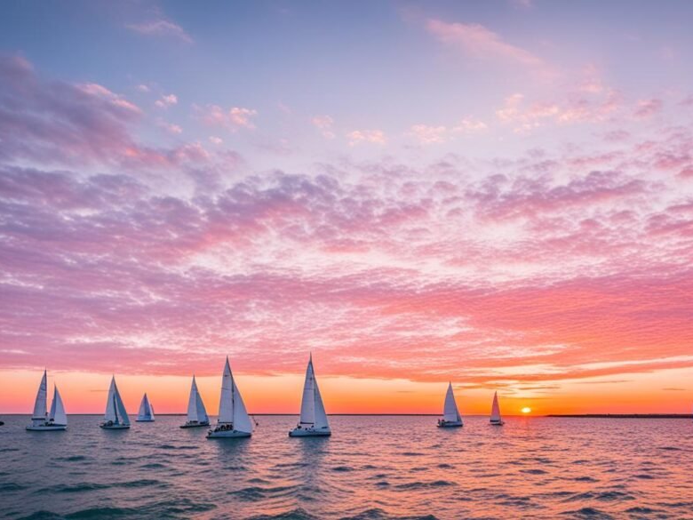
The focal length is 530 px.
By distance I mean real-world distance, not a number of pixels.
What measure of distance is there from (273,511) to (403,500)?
10.0 metres

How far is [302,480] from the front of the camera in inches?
2056

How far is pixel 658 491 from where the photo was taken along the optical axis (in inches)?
1729

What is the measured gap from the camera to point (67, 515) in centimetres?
3789

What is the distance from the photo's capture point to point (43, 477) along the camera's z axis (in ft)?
181

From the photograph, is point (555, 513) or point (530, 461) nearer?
point (555, 513)

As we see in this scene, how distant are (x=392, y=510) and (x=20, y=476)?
136 ft

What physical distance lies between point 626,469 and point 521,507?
28447 mm

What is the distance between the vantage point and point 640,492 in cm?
4298

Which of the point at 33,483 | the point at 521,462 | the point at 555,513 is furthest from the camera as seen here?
the point at 521,462

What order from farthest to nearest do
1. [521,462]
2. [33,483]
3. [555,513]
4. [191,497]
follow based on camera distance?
[521,462] > [33,483] > [191,497] > [555,513]

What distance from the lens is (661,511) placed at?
1420 inches

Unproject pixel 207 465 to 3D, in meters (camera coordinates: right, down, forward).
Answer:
(-16.66, 24.97, 65.46)

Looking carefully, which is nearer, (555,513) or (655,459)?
(555,513)

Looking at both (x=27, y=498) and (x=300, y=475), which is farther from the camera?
(x=300, y=475)

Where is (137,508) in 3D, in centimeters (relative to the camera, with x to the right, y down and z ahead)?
(-1512, 1812, 3971)

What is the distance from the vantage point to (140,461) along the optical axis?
69.6 m

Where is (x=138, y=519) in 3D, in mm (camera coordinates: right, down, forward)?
(-13702, 17259, 36132)

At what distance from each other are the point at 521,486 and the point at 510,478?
5448 millimetres

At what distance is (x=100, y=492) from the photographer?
151 ft

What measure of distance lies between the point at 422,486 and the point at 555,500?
11905 mm

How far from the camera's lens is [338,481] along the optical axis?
167 ft

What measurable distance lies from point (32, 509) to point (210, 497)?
1227cm
